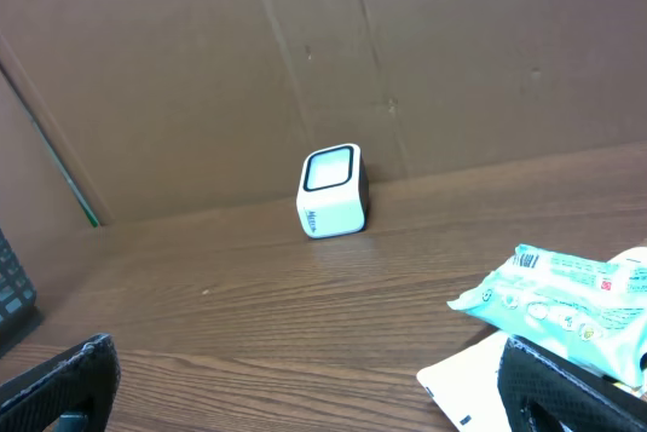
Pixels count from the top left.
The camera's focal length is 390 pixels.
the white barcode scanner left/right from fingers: right by 3.2 cm
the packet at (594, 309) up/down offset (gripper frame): down by 7.6 cm
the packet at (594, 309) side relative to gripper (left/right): right
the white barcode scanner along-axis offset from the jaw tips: 42.2 cm
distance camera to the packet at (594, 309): 23.0 cm
